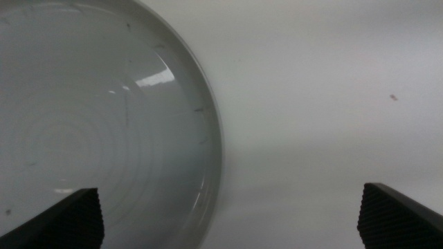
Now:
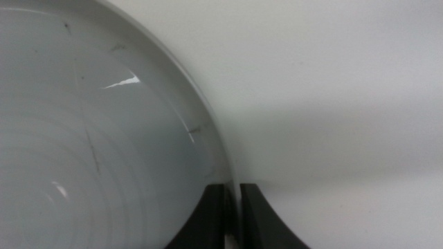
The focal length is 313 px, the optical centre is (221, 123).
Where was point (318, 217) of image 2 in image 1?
[259, 171]
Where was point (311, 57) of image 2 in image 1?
[254, 57]
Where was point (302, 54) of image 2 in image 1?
[248, 55]
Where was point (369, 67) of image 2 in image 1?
[294, 65]
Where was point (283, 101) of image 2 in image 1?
[234, 87]
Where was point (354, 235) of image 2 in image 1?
[284, 185]
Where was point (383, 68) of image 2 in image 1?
[304, 66]
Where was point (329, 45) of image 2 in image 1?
[266, 49]
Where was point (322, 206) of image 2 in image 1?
[262, 163]
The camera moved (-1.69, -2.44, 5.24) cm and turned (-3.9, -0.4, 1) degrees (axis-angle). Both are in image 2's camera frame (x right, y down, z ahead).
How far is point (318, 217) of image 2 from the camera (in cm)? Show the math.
In image 1: (259, 171)
Lens distortion: small
Without the rotation = (259, 171) rotated by (3.9, 0.4, -1) degrees = (262, 149)
Parallax in y = 149 - 217 = -68 px
Pixels from centre = 149 - 123 = 26 px
Depth = (focal length * move down - pixels from centre * move ahead) / parallax = (313 * (-2.44) - 26 * 5.24) / (-68) = (-763.72 - 136.24) / (-68) = -899.96 / (-68) = 13.2 cm
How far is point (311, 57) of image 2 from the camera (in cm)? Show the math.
In image 1: (254, 57)
Lens distortion: small
Without the rotation = (254, 57) rotated by (3.9, 0.4, -1) degrees = (255, 34)
Parallax in x = 255 - 311 = -56 px
Pixels from centre = 255 - 221 = 34 px
Depth = (focal length * move right - pixels from centre * move ahead) / parallax = (313 * (-1.69) - 34 * 5.24) / (-56) = (-528.97 - 178.16) / (-56) = -707.13 / (-56) = 12.6 cm
